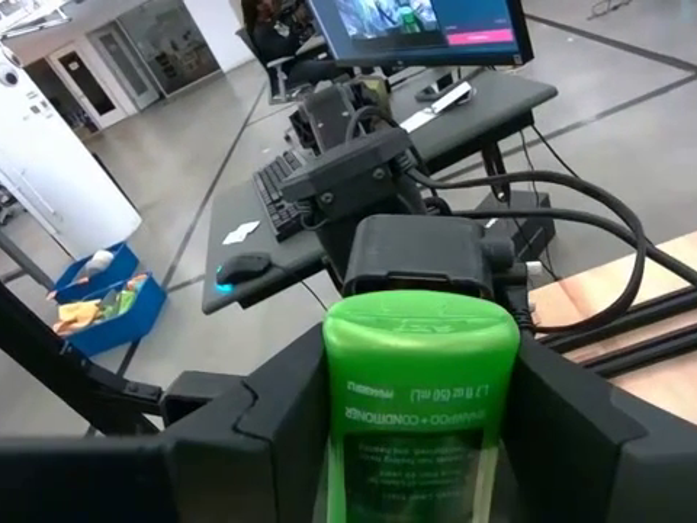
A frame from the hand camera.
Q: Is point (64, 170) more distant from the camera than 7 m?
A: No
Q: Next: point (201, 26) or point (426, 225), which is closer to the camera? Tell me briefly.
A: Point (426, 225), by the look of it.
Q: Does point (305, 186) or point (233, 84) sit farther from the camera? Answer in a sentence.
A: Point (233, 84) is farther.
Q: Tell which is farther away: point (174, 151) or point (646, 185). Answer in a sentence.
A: Point (174, 151) sits farther back.
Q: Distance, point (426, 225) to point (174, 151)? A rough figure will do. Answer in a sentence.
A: The distance is about 5.8 m.
